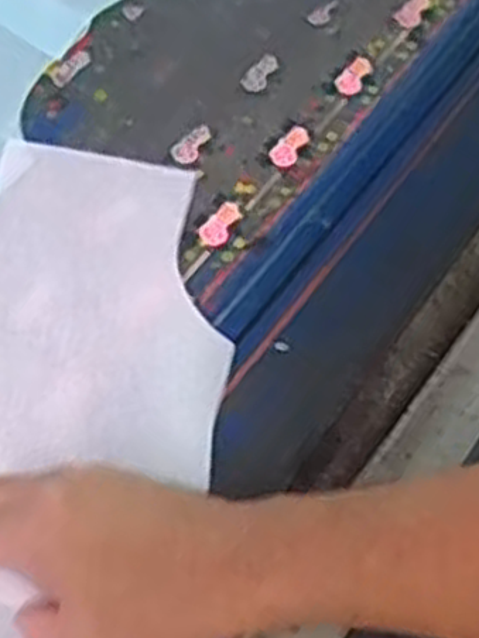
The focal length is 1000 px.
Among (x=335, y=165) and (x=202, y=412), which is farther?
(x=335, y=165)

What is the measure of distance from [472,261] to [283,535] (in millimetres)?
327

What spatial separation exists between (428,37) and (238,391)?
1.015 ft

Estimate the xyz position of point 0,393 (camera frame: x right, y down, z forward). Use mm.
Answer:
(-132, 41, 544)

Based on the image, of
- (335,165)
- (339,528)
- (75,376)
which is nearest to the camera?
(339,528)

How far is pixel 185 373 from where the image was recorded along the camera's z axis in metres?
0.56

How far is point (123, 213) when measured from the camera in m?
0.61

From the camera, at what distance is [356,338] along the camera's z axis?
0.62m

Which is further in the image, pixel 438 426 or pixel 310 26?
pixel 310 26

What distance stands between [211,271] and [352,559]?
0.25 meters

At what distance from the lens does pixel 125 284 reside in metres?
0.58

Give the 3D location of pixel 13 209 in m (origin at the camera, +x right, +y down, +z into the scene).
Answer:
(-0.140, -0.068, 0.613)

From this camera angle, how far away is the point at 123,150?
646 mm

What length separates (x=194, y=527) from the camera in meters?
0.41

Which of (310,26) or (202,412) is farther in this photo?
(310,26)

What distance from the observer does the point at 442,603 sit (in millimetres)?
408

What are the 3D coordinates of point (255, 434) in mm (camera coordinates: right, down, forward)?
(8, 65, 567)

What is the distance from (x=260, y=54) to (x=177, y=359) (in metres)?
0.24

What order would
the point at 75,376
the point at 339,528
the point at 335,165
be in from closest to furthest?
1. the point at 339,528
2. the point at 75,376
3. the point at 335,165

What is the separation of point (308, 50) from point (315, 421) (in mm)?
270

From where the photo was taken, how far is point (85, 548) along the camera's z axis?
0.40 m

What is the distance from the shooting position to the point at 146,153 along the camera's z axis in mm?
647

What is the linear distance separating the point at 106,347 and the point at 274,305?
0.11 meters
